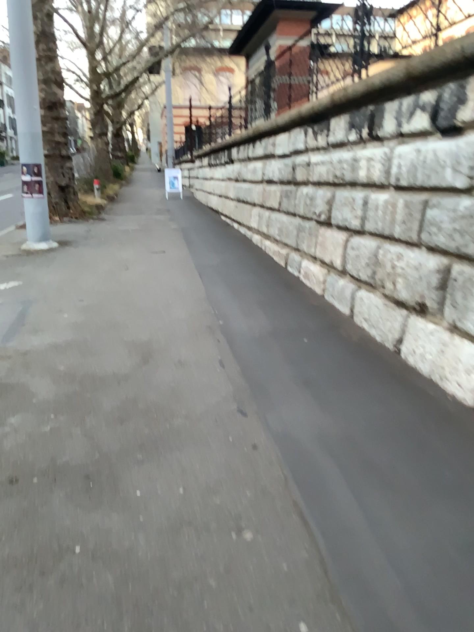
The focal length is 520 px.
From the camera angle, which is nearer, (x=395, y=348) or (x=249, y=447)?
(x=249, y=447)

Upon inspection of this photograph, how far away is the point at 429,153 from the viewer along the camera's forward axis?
13.6 ft

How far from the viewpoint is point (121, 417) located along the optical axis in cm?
338

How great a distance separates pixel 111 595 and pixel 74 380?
2230mm

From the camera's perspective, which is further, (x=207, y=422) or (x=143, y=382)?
(x=143, y=382)

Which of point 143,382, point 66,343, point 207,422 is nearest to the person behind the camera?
point 207,422

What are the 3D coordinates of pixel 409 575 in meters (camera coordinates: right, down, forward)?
(0.67, 1.03, 2.02)

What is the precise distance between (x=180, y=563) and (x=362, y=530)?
0.80m

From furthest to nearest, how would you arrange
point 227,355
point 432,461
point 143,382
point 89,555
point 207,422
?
point 227,355
point 143,382
point 207,422
point 432,461
point 89,555

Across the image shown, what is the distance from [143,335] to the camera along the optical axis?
491 centimetres

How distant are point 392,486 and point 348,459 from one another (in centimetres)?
31

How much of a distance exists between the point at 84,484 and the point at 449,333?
2.65 meters

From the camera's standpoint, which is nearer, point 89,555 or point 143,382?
point 89,555

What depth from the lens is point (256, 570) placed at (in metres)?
2.07

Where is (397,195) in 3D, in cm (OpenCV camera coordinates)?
(143, -101, 462)

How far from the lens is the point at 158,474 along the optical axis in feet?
9.00

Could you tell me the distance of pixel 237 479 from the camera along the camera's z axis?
2.68 metres

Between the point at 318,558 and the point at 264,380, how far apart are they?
1.85m

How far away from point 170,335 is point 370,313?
1.90 m

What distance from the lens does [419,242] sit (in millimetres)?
4207

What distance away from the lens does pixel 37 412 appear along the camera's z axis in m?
3.50

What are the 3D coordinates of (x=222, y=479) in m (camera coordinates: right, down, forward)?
(-0.07, 0.87, 2.69)

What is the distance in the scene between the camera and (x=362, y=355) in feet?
14.4
